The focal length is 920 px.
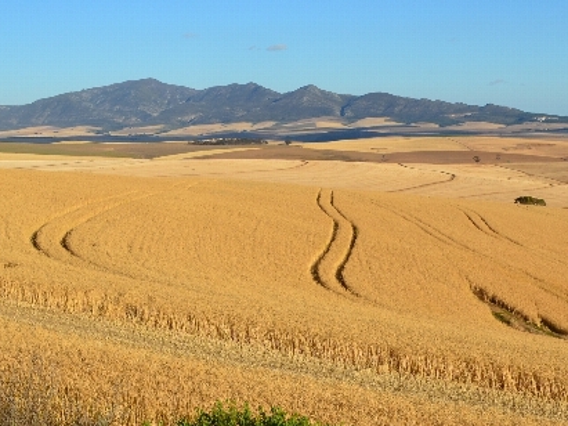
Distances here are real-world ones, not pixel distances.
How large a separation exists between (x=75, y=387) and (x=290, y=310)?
12.5 meters

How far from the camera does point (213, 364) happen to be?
18.9 meters

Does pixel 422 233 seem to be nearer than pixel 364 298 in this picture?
No

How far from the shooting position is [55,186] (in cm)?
5243

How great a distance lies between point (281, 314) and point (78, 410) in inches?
515

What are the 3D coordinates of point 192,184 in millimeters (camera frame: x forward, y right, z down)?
(58414, -5726, -1782)

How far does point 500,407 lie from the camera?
57.3ft

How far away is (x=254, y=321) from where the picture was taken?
24156 mm

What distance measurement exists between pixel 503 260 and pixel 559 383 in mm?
21415

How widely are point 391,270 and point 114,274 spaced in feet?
37.3

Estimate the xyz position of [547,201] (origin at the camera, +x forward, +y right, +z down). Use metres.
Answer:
(77.52, 22.54, -1.00)

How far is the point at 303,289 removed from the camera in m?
33.9

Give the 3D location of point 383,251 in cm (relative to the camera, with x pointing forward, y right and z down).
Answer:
(4073, 444, 169)

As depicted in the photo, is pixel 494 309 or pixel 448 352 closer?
pixel 448 352

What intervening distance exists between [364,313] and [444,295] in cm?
676

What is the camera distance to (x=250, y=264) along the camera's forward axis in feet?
124

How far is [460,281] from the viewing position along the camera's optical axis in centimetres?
3656

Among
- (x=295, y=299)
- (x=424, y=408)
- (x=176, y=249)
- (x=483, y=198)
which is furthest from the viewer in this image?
(x=483, y=198)

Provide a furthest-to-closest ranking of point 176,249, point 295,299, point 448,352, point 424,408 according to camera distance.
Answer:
1. point 176,249
2. point 295,299
3. point 448,352
4. point 424,408

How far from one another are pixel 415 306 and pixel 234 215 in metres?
16.3

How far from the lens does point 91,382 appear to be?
1544 centimetres

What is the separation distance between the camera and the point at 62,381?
1545 centimetres

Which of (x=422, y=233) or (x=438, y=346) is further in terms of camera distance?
(x=422, y=233)
